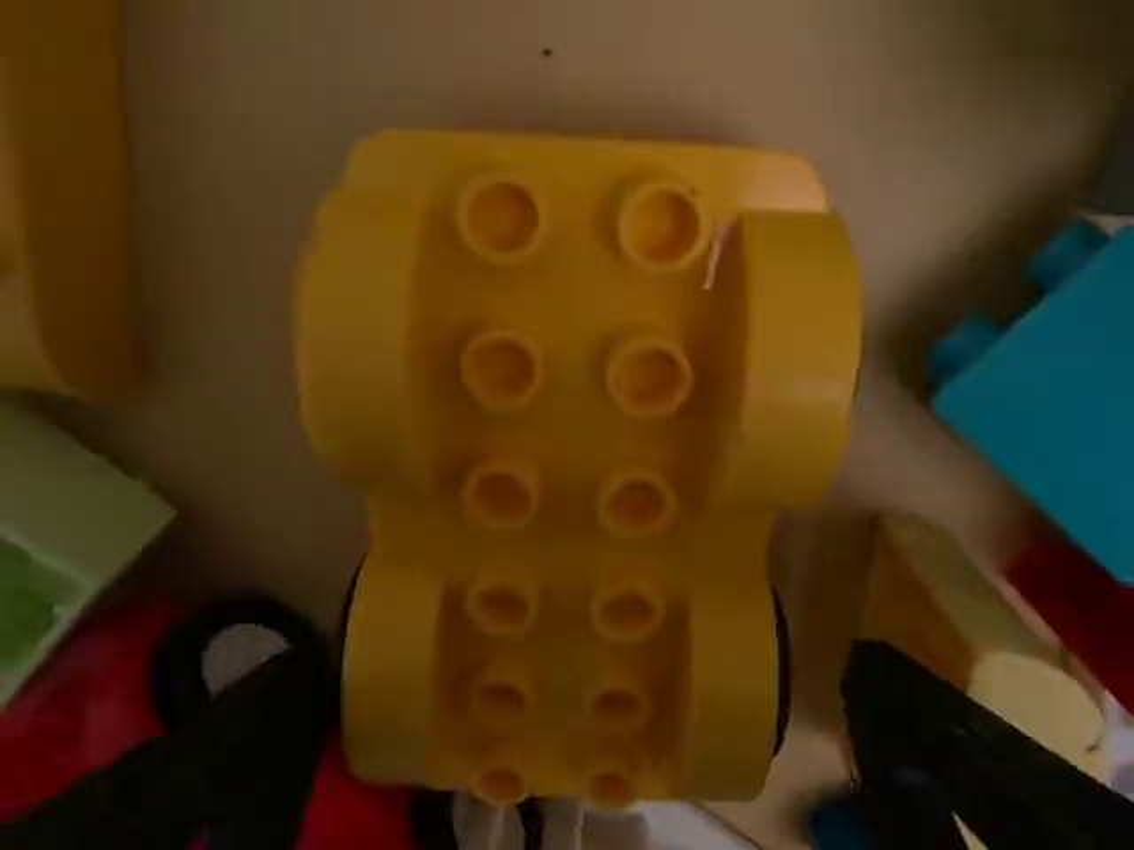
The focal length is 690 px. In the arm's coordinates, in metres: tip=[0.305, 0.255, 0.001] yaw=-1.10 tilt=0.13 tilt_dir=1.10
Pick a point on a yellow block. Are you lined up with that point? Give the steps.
Yellow block: pixel (580, 349)
Going straight down, the gripper lands at: (585, 682)
Error right in the picture ≈ -0.001 m
Error up in the picture ≈ 0.047 m
Picture right, in the arm's axes = (cos(yaw), sin(yaw)) = (cos(-1.10), sin(-1.10)) = (0.454, -0.891)
Picture up, in the arm's axes = (-sin(yaw), cos(yaw)) = (0.891, 0.454)
Move = error right * picture right + error up * picture up = -0.001 * (0.454, -0.891) + 0.047 * (0.891, 0.454) = (0.041, 0.022) m
Target = tip + move = (0.305, 0.255) + (0.041, 0.022) = (0.346, 0.277) m
Length of the move = sqrt(0.041^2 + 0.022^2) = 0.047 m
Lined up (within 0.02 m)? 0.047 >= 0.02, so no
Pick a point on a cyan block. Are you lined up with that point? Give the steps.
Cyan block: pixel (1046, 402)
Going straight down, the gripper lands at: (585, 682)
Error right in the picture ≈ 0.055 m
Error up in the picture ≈ 0.039 m
Picture right, in the arm's axes = (cos(yaw), sin(yaw)) = (cos(-1.10), sin(-1.10)) = (0.454, -0.891)
Picture up, in the arm's axes = (-sin(yaw), cos(yaw)) = (0.891, 0.454)
Move = error right * picture right + error up * picture up = 0.055 * (0.454, -0.891) + 0.039 * (0.891, 0.454) = (0.060, -0.031) m
Target = tip + move = (0.305, 0.255) + (0.060, -0.031) = (0.365, 0.224) m
Length of the move = sqrt(0.060^2 + (-0.031)^2) = 0.068 m
Lined up (within 0.02 m)? 0.068 >= 0.02, so no
